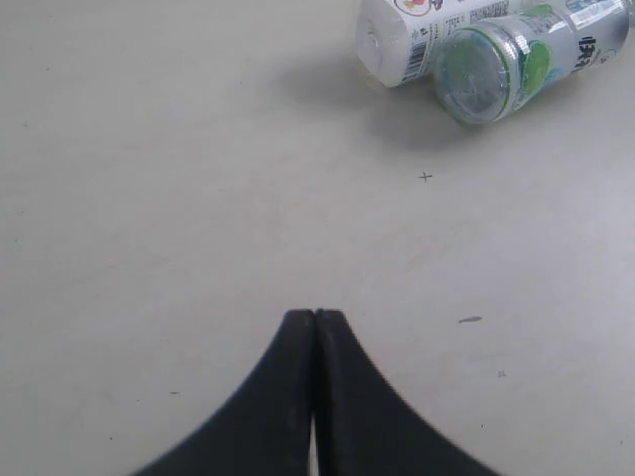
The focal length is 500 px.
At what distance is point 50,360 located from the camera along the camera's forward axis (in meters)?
0.26

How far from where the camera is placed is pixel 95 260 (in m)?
0.29

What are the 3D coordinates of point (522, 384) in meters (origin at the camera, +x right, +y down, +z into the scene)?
(0.107, 0.076, 0.270)

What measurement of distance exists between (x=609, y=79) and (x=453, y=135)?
16.2 cm

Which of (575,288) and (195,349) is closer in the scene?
(195,349)

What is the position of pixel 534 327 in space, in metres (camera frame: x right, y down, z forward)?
(0.122, 0.050, 0.289)

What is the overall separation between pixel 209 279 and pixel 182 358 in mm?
47

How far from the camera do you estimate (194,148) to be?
0.34 metres

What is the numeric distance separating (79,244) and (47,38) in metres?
0.21

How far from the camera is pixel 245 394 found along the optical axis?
81 mm

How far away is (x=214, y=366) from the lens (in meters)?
0.26

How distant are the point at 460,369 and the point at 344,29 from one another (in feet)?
1.00

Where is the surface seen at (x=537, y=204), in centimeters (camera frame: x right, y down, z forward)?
(14.7, -2.3, 34.0)

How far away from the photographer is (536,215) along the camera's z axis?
33.4 cm

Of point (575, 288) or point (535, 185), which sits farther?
point (535, 185)

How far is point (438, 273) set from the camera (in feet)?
1.00

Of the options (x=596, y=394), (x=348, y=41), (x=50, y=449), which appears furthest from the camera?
(x=348, y=41)

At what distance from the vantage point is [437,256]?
0.31 m

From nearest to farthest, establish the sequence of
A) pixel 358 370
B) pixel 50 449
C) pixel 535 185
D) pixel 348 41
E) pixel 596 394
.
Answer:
pixel 358 370 → pixel 50 449 → pixel 596 394 → pixel 535 185 → pixel 348 41

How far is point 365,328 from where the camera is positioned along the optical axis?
11.05 inches

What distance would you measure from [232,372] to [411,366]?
0.09 metres

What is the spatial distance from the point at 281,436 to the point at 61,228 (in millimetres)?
278

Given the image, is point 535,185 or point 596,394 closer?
point 596,394
